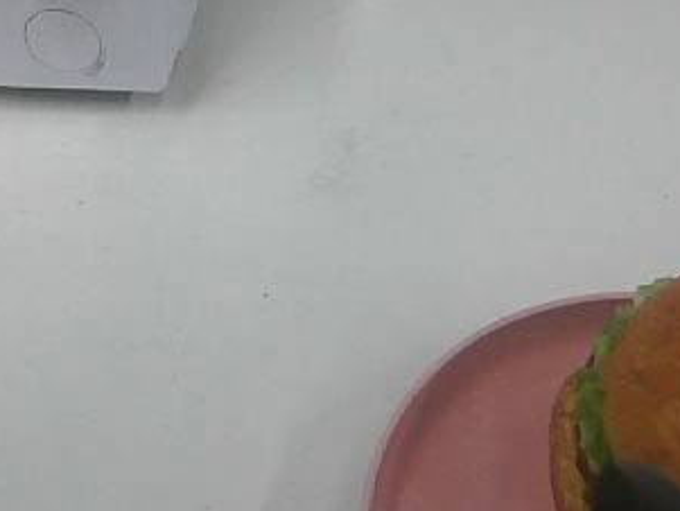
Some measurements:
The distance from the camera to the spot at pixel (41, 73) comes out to 52.6cm.
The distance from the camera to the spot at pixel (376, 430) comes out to 42.2cm.
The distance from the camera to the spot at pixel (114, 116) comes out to 54.1cm.
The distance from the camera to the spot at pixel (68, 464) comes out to 41.2cm.
